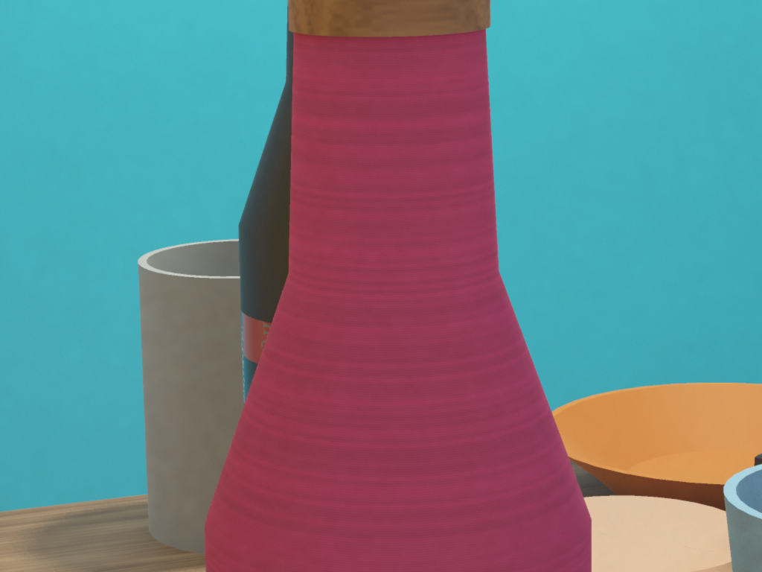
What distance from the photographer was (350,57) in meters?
0.315

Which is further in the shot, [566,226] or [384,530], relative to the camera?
[566,226]

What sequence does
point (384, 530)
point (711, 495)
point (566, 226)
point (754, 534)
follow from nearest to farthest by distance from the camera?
point (384, 530) < point (754, 534) < point (711, 495) < point (566, 226)

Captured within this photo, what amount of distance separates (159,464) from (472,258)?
456mm

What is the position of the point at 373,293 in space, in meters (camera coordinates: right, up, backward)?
(-0.001, -0.001, -0.319)

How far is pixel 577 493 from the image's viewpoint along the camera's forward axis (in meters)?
0.335

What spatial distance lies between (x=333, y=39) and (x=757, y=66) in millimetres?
966

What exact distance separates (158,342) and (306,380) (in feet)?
1.436

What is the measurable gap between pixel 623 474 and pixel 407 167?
463 mm

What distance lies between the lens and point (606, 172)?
123.1 cm

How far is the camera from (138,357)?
1.158 m

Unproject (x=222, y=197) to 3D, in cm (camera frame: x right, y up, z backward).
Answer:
(-8.3, 4.6, -115.8)

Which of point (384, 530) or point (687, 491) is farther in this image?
point (687, 491)

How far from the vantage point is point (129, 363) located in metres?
1.157

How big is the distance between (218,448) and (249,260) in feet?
0.563

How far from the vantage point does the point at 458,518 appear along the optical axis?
1.035 feet

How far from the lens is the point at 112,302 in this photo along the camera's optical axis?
3.766 feet

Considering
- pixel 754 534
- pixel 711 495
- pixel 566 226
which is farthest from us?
pixel 566 226

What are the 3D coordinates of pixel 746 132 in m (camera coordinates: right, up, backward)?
(0.209, 0.087, -1.257)

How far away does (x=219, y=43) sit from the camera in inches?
44.95

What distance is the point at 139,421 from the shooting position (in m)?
1.165

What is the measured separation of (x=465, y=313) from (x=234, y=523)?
47 millimetres
